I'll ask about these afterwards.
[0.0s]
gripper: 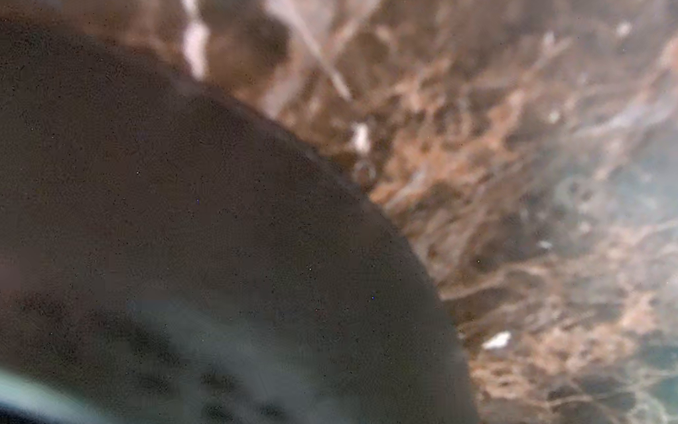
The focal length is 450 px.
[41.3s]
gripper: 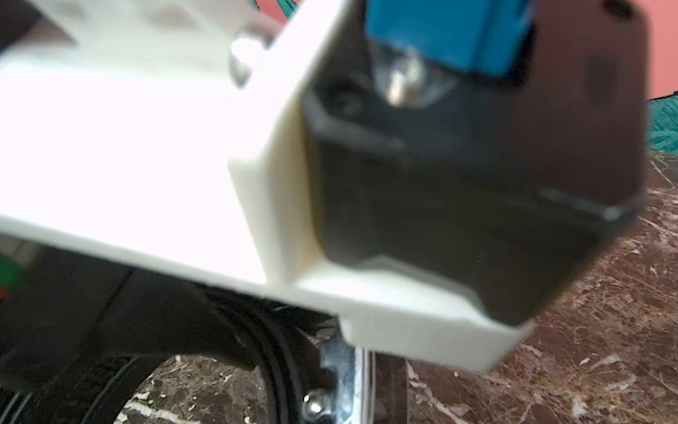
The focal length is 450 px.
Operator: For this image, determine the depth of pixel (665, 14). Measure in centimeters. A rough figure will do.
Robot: 42 cm
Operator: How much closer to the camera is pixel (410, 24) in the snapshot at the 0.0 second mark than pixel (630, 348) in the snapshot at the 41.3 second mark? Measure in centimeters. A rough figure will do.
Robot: 24 cm
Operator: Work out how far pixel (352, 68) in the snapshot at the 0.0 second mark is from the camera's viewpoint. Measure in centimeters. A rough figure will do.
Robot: 5 cm
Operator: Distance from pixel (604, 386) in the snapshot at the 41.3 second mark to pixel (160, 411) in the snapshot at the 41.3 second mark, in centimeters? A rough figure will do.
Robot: 29 cm
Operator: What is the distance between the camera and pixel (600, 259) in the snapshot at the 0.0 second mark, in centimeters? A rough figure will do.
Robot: 6 cm
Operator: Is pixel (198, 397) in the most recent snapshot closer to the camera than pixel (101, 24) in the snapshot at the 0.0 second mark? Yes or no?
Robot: no
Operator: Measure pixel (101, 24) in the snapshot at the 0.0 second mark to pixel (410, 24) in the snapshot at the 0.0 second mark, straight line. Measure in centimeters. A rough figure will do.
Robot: 3 cm
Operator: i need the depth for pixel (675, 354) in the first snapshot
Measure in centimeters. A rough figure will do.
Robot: 7 cm
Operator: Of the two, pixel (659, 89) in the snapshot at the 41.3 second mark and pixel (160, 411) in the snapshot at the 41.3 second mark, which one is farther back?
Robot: pixel (659, 89) in the snapshot at the 41.3 second mark
